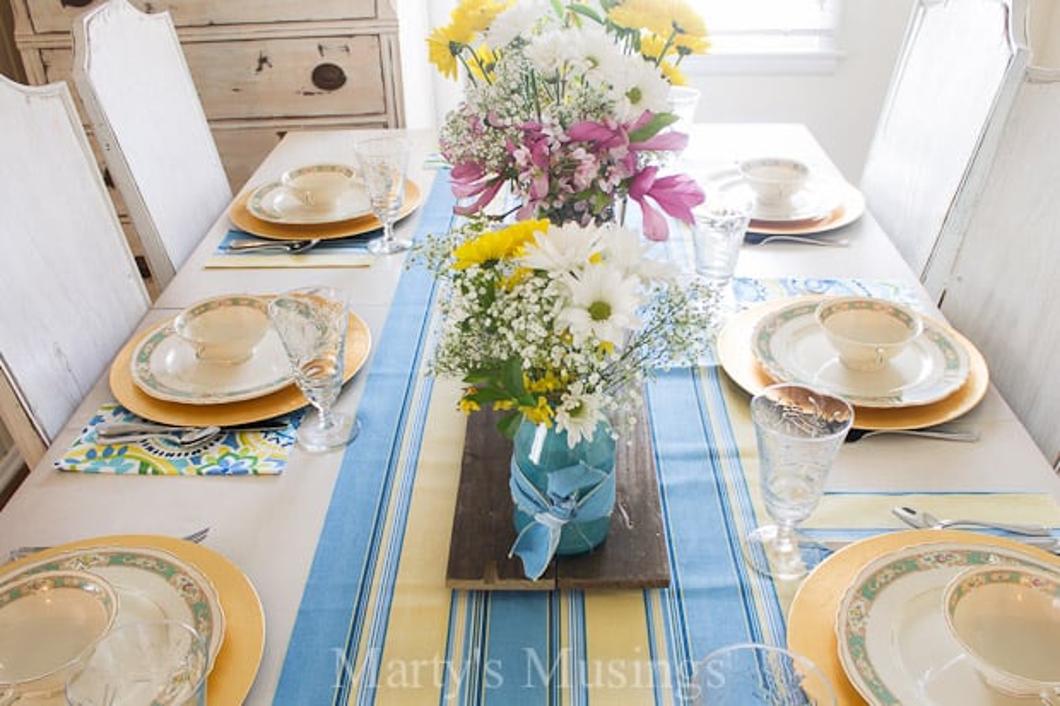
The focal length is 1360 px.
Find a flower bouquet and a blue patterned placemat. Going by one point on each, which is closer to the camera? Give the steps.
Flower bouquet: pixel (561, 358), depth ≈ 121.5 cm
Blue patterned placemat: pixel (178, 457), depth ≈ 153.6 cm
Compare the depths: 121.5 < 153.6
Closer to the camera: flower bouquet
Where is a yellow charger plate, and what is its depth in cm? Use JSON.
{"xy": [864, 416], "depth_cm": 155.9}
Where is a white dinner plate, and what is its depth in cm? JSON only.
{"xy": [860, 388], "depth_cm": 159.3}
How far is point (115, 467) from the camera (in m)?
1.52
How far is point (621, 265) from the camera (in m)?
1.22
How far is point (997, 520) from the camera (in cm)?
142.9
